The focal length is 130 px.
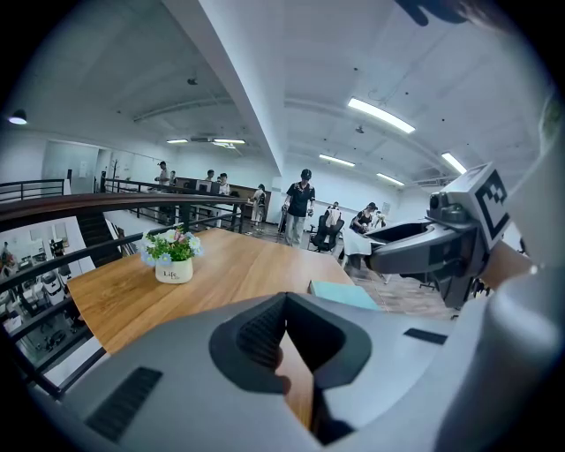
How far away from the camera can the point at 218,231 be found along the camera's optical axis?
3.126ft

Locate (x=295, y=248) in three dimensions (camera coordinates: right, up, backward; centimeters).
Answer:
(9.4, -17.1, -99.9)

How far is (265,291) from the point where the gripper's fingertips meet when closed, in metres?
0.385

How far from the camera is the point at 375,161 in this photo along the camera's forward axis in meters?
3.991

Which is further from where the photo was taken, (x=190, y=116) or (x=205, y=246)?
(x=190, y=116)

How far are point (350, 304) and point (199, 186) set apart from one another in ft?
10.408

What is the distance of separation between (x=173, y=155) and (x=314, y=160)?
6505mm

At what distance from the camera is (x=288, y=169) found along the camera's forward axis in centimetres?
488.9

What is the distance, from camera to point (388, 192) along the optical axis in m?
4.706

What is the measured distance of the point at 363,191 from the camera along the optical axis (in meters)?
4.787

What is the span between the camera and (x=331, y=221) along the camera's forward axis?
237.4 centimetres

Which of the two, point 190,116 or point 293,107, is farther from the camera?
point 190,116

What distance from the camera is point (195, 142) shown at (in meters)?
4.376

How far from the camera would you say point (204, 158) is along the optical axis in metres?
4.959

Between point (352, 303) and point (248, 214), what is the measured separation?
492.4cm

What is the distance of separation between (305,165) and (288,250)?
4.722 m

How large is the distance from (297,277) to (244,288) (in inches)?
9.96

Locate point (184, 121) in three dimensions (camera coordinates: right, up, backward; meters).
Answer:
(-3.348, 3.555, -3.191)

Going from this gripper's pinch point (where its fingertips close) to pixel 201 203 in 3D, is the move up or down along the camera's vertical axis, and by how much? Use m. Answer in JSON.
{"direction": "up", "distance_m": 0.250}

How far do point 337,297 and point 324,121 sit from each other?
3.839m

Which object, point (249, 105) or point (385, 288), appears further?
point (385, 288)

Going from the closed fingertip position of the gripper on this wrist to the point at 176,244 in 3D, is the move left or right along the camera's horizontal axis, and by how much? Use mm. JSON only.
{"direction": "left", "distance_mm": 323}

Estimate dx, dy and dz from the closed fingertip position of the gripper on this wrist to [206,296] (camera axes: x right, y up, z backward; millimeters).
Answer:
(-240, -160, -234)

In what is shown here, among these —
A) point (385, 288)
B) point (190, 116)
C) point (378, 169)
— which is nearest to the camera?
point (385, 288)

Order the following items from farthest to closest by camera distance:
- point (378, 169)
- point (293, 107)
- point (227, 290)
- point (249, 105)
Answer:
point (378, 169)
point (293, 107)
point (249, 105)
point (227, 290)

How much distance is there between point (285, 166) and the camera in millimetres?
4884

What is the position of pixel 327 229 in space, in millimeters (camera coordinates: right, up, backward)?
(861, -76, -2472)
